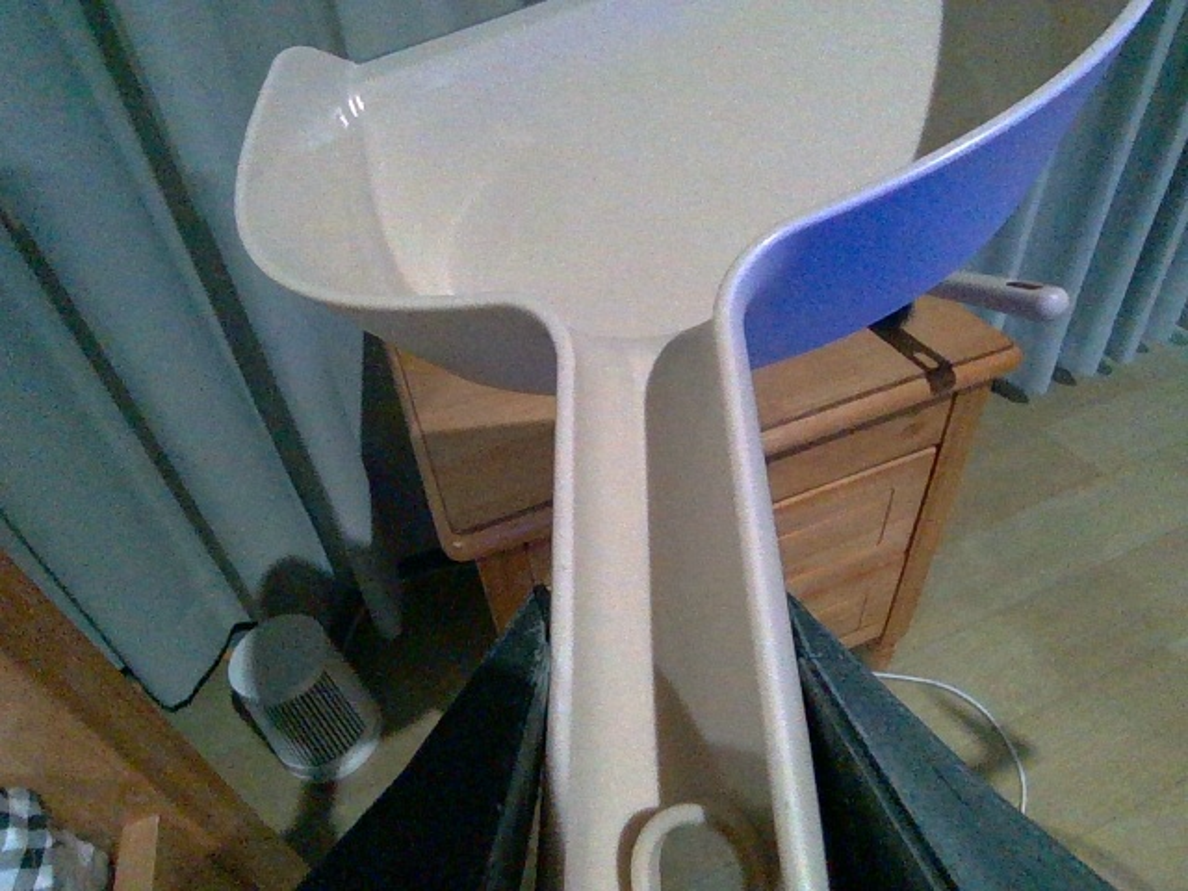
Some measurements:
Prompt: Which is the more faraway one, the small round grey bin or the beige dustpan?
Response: The small round grey bin.

